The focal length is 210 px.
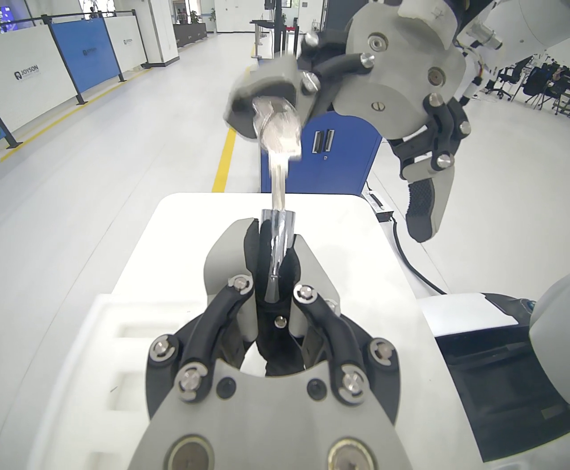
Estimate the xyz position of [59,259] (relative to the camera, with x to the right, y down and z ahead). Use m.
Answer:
(-1.241, 0.119, 1.168)

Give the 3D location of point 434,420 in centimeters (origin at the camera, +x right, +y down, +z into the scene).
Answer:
(23.4, 26.3, 28.0)

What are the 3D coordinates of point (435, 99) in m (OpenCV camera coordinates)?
(0.091, -0.077, 0.111)

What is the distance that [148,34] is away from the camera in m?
4.097

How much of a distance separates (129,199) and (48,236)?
54.0cm

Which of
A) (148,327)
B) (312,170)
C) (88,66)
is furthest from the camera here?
(88,66)

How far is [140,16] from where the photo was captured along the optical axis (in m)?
3.860

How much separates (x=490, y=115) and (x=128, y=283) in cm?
503.9

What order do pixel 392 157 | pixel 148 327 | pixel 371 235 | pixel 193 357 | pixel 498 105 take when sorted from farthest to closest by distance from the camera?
pixel 498 105, pixel 392 157, pixel 371 235, pixel 148 327, pixel 193 357

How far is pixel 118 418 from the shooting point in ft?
0.834

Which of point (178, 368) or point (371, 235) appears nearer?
point (178, 368)

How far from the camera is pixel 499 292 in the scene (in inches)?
43.67

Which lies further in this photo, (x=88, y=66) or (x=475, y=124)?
(x=88, y=66)

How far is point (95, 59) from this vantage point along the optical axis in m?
3.141

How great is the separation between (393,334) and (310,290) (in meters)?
0.373

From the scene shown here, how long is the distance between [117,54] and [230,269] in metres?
5.675

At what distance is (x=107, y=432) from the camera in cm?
24.2

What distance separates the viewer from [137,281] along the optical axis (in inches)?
16.70

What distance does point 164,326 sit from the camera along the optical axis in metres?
0.341

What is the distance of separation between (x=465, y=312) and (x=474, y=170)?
2.114m

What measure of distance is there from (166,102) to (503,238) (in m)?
4.029

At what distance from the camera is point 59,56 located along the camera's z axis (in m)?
2.499

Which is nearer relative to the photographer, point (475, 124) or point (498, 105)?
point (475, 124)
